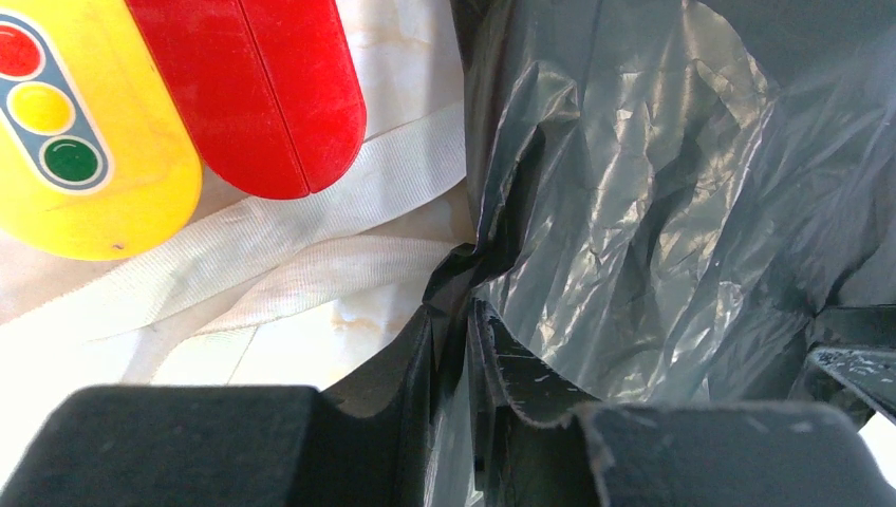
How far off are the gripper fingertips from the cream ribbon at (317,226)? Answer: 52 mm
Which way should the end effector shift to line up with the red-and-yellow toy at (159,106), left or right? Answer: left
Estimate the left/right move needed to align the gripper with the black paper at (634,191). Answer: 79 mm right
Distance from the jaw tips to the black paper at (634,191) along the approach axis? Answer: 69 mm
What depth would a depth sensor at the camera report for the red-and-yellow toy at (159,106)? Answer: 91 mm
